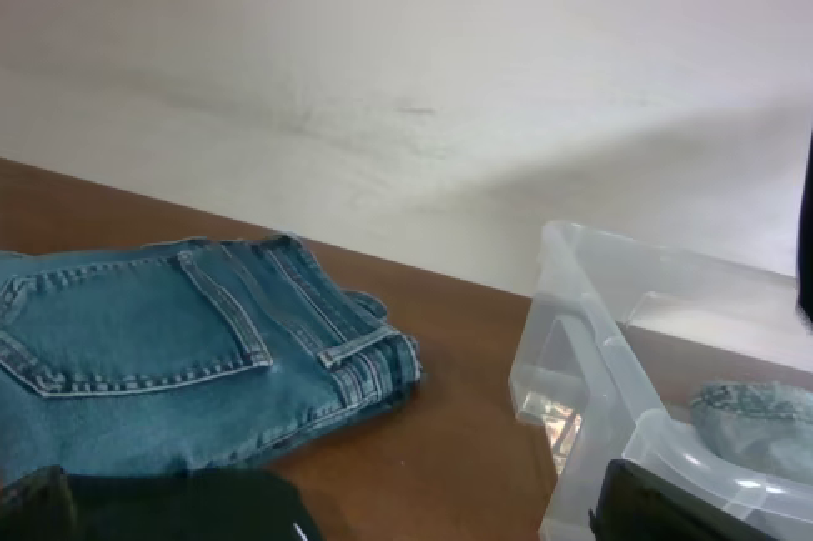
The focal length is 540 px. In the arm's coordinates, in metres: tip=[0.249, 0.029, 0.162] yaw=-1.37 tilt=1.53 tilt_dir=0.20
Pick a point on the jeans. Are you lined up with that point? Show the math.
Jeans: at (160, 358)
Where the gripper would land, going straight down: below the image
Gap right in the image ≈ -0.082 m
Gap up in the image ≈ 0.189 m
Image right, in the arm's axes = (cos(yaw), sin(yaw)) = (cos(-1.37), sin(-1.37)) = (0.199, -0.980)
Image up, in the arm's axes = (-sin(yaw), cos(yaw)) = (0.980, 0.199)
Move = gap right × image right + gap up × image up = -0.082 × (0.199, -0.980) + 0.189 × (0.980, 0.199) = (0.169, 0.118) m
Target = tip + move = (0.249, 0.029) + (0.169, 0.118) = (0.418, 0.147) m
Distance to move = √(0.169² + 0.118²) = 0.206 m
Lined up (within 0.02 m)? 0.206 ≥ 0.02, so no
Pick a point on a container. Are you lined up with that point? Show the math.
Container: at (657, 318)
Where the gripper would land, going straight down: below the image
Gap right in the image ≈ 0.273 m
Gap up in the image ≈ 0.303 m
Image right, in the arm's axes = (cos(yaw), sin(yaw)) = (cos(-1.37), sin(-1.37)) = (0.199, -0.980)
Image up, in the arm's axes = (-sin(yaw), cos(yaw)) = (0.980, 0.199)
Move = gap right × image right + gap up × image up = 0.273 × (0.199, -0.980) + 0.303 × (0.980, 0.199) = (0.351, -0.207) m
Target = tip + move = (0.249, 0.029) + (0.351, -0.207) = (0.600, -0.178) m
Distance to move = √(0.351² + (-0.207)²) = 0.407 m
Lined up (within 0.02 m)? 0.407 ≥ 0.02, so no
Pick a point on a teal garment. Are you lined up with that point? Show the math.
Teal garment: at (775, 426)
Where the gripper would land, going straight down: below the image
Gap right in the image ≈ 0.344 m
Gap up in the image ≈ 0.230 m
Image right, in the arm's axes = (cos(yaw), sin(yaw)) = (cos(-1.37), sin(-1.37)) = (0.199, -0.980)
Image up, in the arm's axes = (-sin(yaw), cos(yaw)) = (0.980, 0.199)
Move = gap right × image right + gap up × image up = 0.344 × (0.199, -0.980) + 0.230 × (0.980, 0.199) = (0.294, -0.291) m
Target = tip + move = (0.249, 0.029) + (0.294, -0.291) = (0.543, -0.262) m
Distance to move = √(0.294² + (-0.291)²) = 0.414 m
Lined up (within 0.02 m)? 0.414 ≥ 0.02, so no
